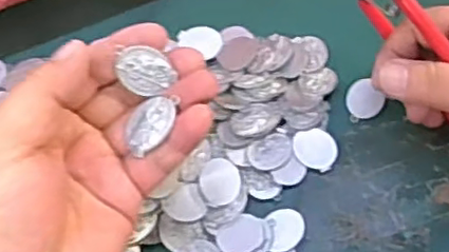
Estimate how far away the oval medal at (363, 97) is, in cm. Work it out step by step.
Edge pixels: (350, 85), (376, 116)
Actual size ~ 2.4 cm
Apparent size = sqrt((376 - 350)**2 + (116 - 85)**2) = 40 px
Focal length ~ 640 px
Distance from the camera = focal length * actual size / apparent size = 640 * 2.4 / 40 = 38.4 cm
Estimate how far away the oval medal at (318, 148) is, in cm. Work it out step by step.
Edge pixels: (292, 149), (338, 149)
Actual size ~ 2.6 cm
Apparent size = 338 - 292 = 46 px
Distance from the camera = focal length * actual size / apparent size = 640 * 2.6 / 46 = 36.2 cm
